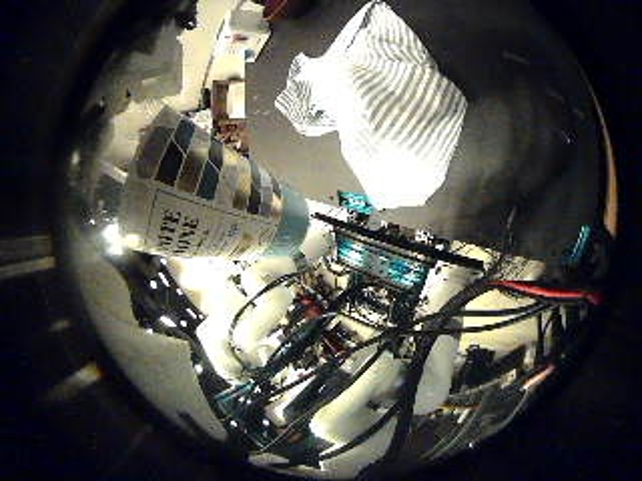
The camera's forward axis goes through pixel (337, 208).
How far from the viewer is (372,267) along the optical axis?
473 mm

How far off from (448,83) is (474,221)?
0.207 meters

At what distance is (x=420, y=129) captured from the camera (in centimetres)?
15.4

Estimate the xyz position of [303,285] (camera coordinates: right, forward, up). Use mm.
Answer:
(-722, 2638, -1600)

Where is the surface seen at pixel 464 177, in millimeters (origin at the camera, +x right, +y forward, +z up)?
(188, 188, 39)

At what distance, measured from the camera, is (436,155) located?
0.170 m

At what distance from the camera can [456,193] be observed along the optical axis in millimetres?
203

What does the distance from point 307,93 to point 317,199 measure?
265 millimetres

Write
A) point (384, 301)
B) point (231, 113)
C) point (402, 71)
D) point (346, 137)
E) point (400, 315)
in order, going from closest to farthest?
point (402, 71), point (346, 137), point (400, 315), point (384, 301), point (231, 113)

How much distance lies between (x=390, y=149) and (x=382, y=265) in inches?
14.67

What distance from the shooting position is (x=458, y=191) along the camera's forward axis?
0.657ft

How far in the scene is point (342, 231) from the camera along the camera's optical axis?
510mm

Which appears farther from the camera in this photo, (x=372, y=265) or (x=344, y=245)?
(x=344, y=245)

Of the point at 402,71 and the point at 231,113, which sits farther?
the point at 231,113

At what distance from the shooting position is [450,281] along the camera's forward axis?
0.304 m

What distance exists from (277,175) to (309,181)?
0.183 m

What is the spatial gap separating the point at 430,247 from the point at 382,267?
160 mm

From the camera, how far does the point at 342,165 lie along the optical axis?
1.074ft

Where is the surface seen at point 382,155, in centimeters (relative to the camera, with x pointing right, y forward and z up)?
(6.2, 22.0, 7.2)

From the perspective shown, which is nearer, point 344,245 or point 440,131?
point 440,131

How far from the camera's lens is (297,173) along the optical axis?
1.435 feet

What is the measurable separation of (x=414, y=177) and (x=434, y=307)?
0.383 meters

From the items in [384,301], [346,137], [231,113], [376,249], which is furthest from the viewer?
[231,113]
